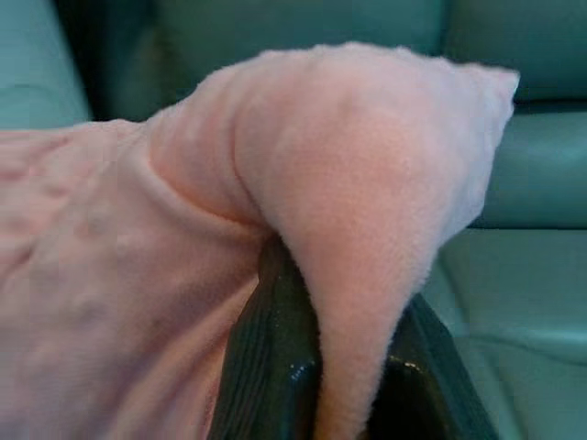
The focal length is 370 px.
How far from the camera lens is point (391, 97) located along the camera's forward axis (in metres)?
0.07

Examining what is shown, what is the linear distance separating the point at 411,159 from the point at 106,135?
6.46 inches

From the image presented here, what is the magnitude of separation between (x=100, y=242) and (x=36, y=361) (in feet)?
0.12

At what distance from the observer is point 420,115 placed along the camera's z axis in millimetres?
70

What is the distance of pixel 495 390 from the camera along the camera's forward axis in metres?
0.48

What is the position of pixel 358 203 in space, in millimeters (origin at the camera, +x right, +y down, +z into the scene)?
(10, -2, 61)

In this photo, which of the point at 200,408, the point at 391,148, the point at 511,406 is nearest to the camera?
the point at 391,148

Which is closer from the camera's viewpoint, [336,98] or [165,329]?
[336,98]

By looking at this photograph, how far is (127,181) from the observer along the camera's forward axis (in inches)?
4.29

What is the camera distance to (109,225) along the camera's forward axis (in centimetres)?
10.6

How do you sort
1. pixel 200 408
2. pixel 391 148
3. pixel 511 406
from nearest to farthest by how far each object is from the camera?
pixel 391 148 → pixel 200 408 → pixel 511 406

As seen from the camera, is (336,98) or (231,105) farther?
(231,105)

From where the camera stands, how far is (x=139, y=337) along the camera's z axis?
0.10m

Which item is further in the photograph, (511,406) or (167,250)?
(511,406)

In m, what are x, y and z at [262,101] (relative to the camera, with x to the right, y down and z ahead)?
(-0.008, -0.027, 0.086)

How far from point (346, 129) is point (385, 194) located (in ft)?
0.05

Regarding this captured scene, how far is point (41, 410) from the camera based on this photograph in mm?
98

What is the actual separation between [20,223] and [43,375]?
59mm

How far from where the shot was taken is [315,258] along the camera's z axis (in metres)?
0.06

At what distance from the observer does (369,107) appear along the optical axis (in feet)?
0.22

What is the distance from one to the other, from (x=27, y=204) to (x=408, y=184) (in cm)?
14.2

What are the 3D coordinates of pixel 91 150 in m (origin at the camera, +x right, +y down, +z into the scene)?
(-0.093, -0.030, 0.167)

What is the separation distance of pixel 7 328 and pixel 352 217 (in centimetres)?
10.6
